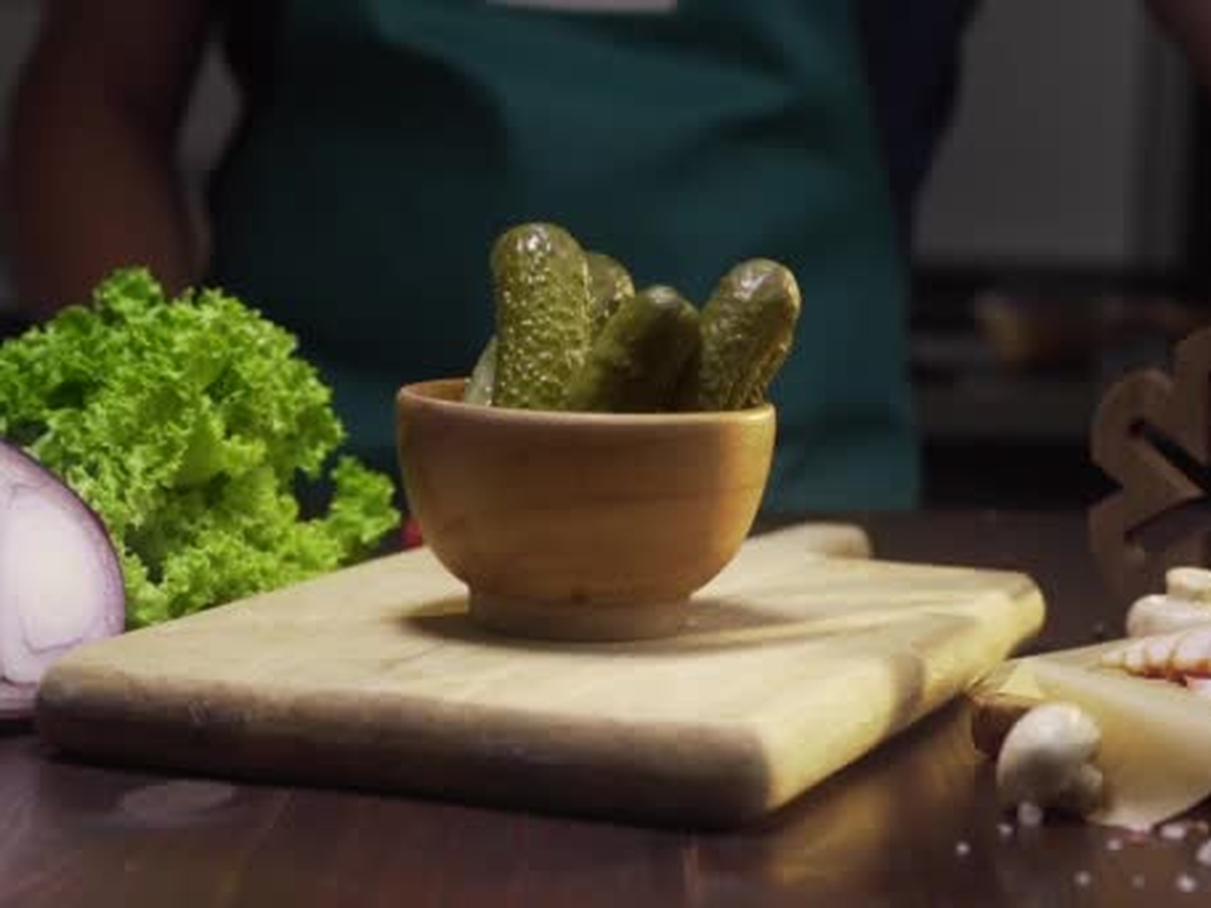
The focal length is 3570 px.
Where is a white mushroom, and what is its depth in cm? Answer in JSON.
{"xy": [1050, 760], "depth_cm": 105.1}
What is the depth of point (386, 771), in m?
1.085
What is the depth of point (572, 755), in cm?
106.4
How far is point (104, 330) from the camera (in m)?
1.309
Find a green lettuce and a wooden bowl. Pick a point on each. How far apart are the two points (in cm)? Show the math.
Green lettuce: at (176, 439), depth ≈ 127.6 cm
Wooden bowl: at (580, 508), depth ≈ 115.7 cm
Gap in the image plane ≈ 14.6 cm
Depth gap = 127.6 − 115.7 = 11.9 cm
Total distance = √(gap in the image plane² + depth gap²) = √(14.6² + 11.9²) = 18.8 cm
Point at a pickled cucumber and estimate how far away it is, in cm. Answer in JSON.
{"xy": [540, 314], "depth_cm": 120.1}
